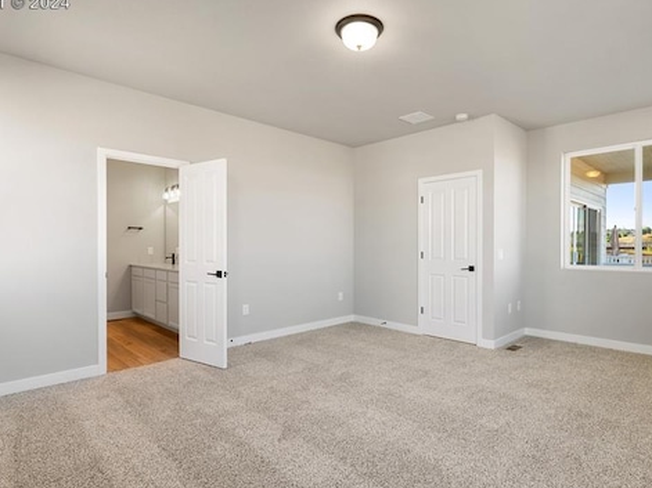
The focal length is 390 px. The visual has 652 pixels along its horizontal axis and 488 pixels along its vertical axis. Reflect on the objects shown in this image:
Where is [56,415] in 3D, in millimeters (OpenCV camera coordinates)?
(-1921, 1232, 2835)

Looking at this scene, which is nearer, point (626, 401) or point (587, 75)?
point (626, 401)

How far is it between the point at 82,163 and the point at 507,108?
4373 millimetres

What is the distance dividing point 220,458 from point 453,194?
4.00 metres

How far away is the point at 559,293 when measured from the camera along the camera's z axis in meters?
4.83

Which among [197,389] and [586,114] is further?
[586,114]

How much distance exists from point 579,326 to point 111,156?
5.62 meters

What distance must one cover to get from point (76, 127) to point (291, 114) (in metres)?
2.16

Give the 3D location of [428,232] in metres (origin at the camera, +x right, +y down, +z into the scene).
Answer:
(1.40, -0.14, 5.23)

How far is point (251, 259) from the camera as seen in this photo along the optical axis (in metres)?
4.99

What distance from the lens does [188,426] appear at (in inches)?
104

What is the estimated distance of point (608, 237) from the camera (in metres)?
4.65

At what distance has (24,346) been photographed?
3.35 meters

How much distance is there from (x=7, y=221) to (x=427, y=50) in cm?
365

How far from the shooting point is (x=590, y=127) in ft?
15.1

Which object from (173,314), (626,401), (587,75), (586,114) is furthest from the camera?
(173,314)

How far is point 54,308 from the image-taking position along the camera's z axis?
138 inches

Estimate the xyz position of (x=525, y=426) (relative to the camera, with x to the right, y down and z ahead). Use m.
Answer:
(1.36, 1.24, 2.55)

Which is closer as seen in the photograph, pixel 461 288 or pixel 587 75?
pixel 587 75

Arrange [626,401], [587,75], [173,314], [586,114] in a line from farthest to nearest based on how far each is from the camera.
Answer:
[173,314] → [586,114] → [587,75] → [626,401]

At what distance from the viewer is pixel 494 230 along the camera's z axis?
453 cm

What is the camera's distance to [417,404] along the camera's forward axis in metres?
2.94

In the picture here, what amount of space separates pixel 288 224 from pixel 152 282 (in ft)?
7.41
